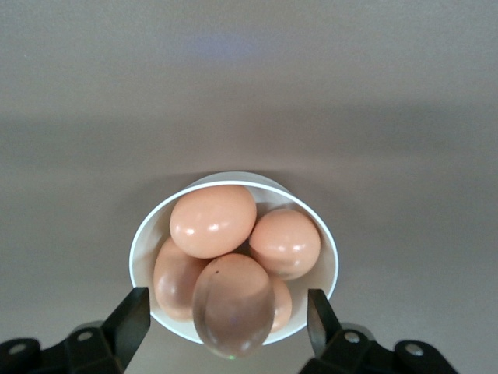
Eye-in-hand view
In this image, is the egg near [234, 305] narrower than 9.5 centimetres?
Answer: yes
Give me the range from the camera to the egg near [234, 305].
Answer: Roughly 13.8 centimetres from the viewpoint.
